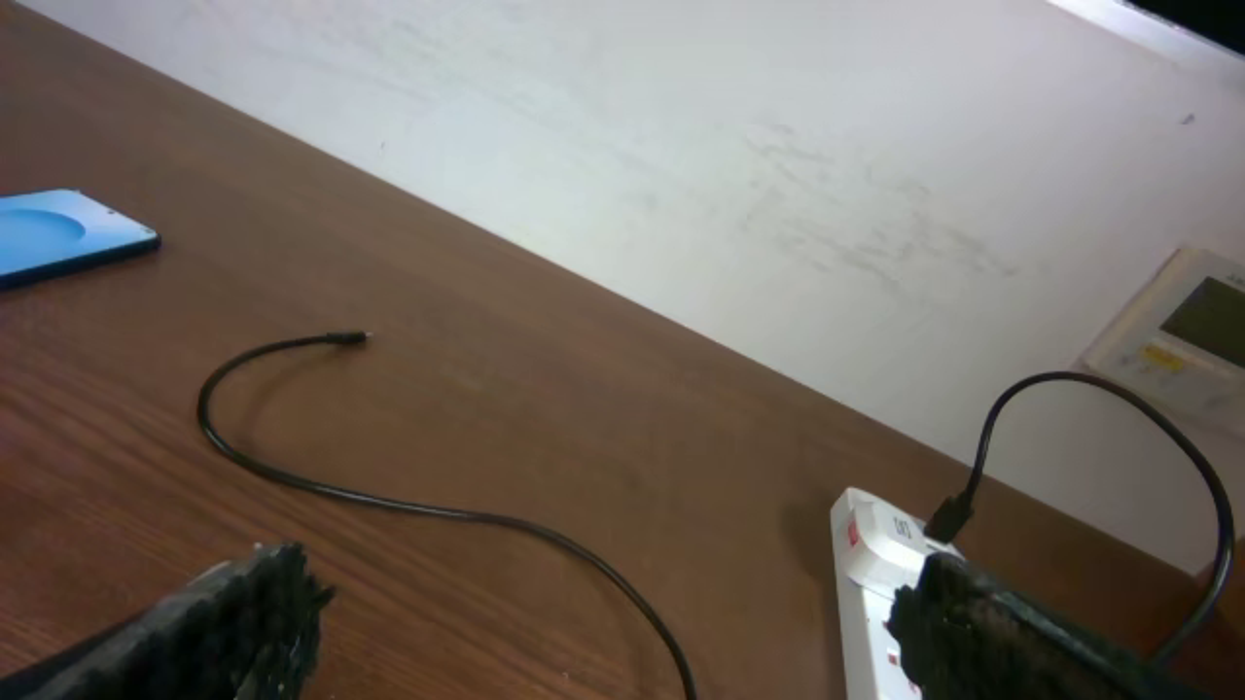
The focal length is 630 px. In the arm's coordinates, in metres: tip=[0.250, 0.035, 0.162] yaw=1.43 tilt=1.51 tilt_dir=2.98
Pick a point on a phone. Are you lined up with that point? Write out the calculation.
Phone: at (67, 234)
Going straight down, the gripper lands: below the image
Error right in the image ~ -0.290 m
Error up in the image ~ 0.287 m
Image right, in the arm's axes = (cos(yaw), sin(yaw)) = (cos(1.43), sin(1.43)) = (0.140, 0.990)
Image up, in the arm's axes = (-sin(yaw), cos(yaw)) = (-0.990, 0.140)
Move = error right * image right + error up * image up = -0.290 * (0.140, 0.990) + 0.287 * (-0.990, 0.140) = (-0.325, -0.247) m
Goal = tip + move = (0.250, 0.035) + (-0.325, -0.247) = (-0.075, -0.212) m
Length of the move = sqrt((-0.325)**2 + (-0.247)**2) = 0.408 m
Lined up (within 0.02 m)? 0.408 >= 0.02, so no
